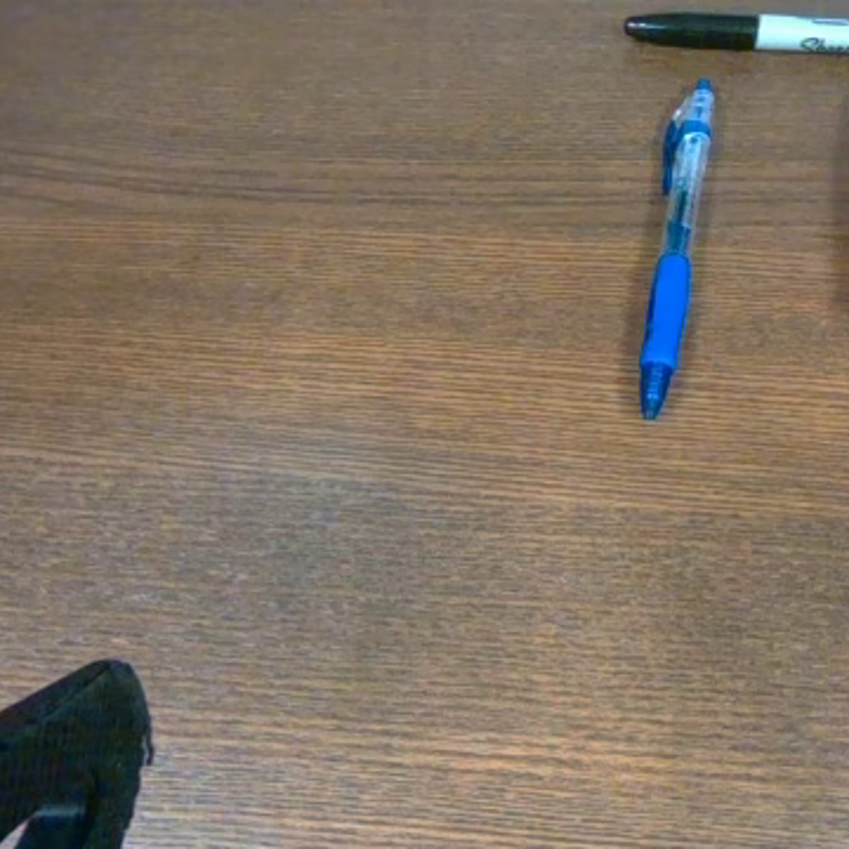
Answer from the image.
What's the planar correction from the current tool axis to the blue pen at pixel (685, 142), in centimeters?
Right: 5.5cm and up: 4.4cm.
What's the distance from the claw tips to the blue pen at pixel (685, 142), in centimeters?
22.5cm.
